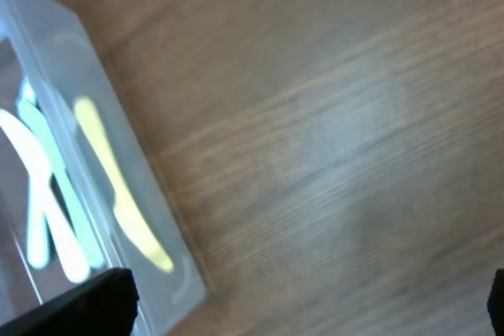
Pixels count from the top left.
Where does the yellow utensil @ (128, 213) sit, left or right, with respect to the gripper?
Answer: Left.
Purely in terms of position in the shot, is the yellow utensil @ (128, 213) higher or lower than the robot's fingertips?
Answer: Higher.
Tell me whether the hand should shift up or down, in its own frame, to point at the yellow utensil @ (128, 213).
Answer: Down.
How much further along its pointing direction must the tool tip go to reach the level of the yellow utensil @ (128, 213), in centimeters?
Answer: 19.3 centimeters.
